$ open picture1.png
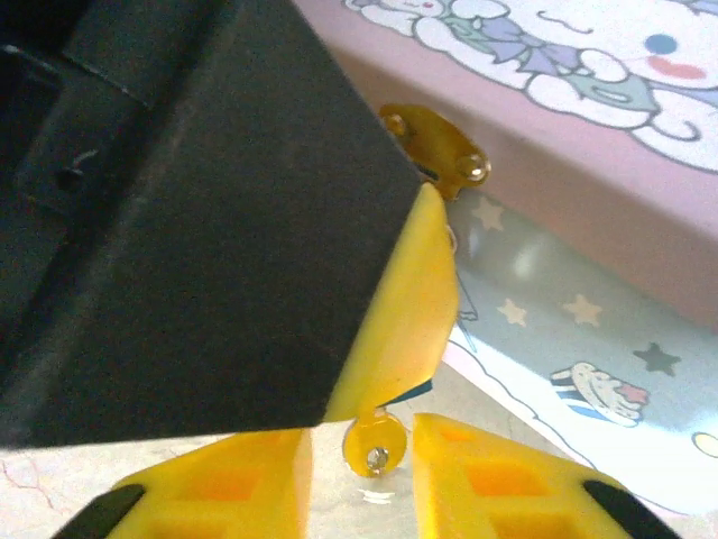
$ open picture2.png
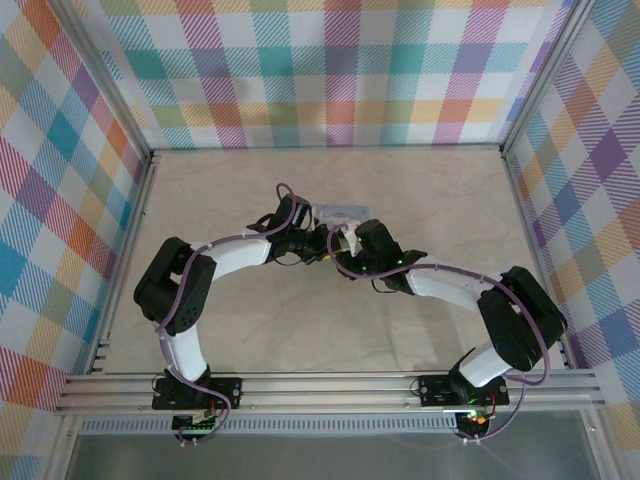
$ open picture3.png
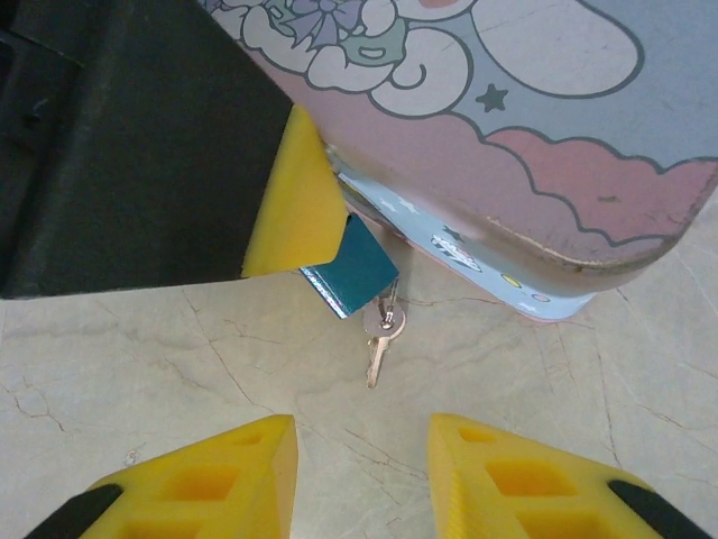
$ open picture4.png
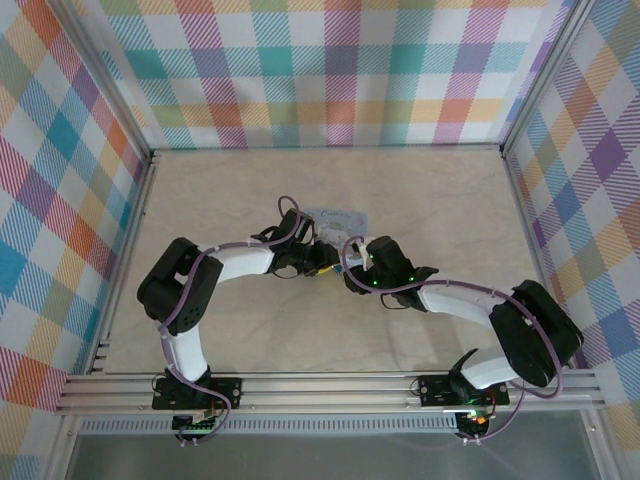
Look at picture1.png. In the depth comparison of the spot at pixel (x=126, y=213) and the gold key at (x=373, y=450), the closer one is the spot at pixel (x=126, y=213).
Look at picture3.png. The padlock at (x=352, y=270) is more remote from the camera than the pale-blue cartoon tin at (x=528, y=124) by 0.057 metres.
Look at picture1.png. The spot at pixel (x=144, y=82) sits 0.047 metres from the camera.
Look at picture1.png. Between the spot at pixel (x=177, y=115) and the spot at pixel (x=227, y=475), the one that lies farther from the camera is the spot at pixel (x=227, y=475).
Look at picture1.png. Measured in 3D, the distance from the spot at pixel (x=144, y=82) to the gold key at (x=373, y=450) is 0.076 metres.
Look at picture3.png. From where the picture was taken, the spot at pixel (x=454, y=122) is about 0.081 metres away.
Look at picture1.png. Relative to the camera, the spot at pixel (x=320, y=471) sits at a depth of 0.164 metres.
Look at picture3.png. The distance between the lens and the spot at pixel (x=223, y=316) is 0.173 metres.
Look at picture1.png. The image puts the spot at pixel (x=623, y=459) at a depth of 0.098 metres.
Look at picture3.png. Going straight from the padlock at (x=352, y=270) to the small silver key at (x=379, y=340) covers 0.032 metres.
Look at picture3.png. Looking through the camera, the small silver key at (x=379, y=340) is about 0.153 metres away.
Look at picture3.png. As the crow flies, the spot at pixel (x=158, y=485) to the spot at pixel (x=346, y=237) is 0.083 metres.
